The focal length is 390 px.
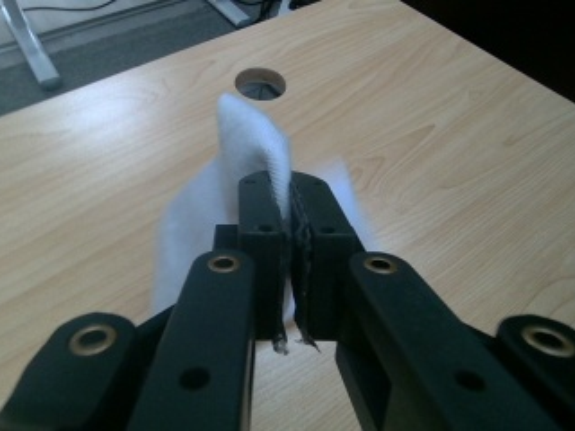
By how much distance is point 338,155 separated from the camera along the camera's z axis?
1.087ft

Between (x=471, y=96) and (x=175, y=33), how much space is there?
133.4 centimetres

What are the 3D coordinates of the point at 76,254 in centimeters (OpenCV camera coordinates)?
(-14.1, 2.6, 24.7)

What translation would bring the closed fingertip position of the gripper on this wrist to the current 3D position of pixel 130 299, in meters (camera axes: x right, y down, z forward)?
(-0.099, 0.046, 0.123)

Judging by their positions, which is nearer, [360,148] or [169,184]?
[169,184]

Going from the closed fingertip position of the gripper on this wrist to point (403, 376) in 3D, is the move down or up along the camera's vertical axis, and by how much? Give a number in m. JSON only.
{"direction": "down", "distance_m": 0.016}

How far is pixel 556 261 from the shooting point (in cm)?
30.1

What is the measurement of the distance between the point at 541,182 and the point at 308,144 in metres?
0.199

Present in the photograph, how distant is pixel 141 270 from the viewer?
9.76 inches

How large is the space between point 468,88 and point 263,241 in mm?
400

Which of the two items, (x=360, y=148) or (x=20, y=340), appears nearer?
(x=20, y=340)

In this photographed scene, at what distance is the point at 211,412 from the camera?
46mm

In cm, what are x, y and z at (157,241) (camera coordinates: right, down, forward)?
(-9.0, 1.8, 26.0)

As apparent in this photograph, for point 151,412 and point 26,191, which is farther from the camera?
point 26,191

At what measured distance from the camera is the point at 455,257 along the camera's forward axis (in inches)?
11.41

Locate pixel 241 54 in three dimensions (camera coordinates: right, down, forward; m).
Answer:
(-0.047, -0.164, 0.393)

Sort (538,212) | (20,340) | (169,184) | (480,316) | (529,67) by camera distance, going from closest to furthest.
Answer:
(20,340) < (480,316) < (169,184) < (538,212) < (529,67)

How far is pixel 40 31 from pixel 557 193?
164.7cm

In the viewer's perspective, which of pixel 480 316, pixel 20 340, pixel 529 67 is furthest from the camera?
pixel 529 67

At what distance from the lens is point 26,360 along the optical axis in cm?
20.7

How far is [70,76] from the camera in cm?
123.4

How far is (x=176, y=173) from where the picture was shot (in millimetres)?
297

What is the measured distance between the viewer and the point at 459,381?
55 mm

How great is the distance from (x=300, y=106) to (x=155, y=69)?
0.145 meters

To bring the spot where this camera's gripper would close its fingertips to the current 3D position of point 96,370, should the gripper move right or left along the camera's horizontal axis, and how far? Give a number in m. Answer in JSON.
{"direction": "left", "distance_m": 0.027}

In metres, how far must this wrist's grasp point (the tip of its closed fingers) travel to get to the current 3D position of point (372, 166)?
0.232

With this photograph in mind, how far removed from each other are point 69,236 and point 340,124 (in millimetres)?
240
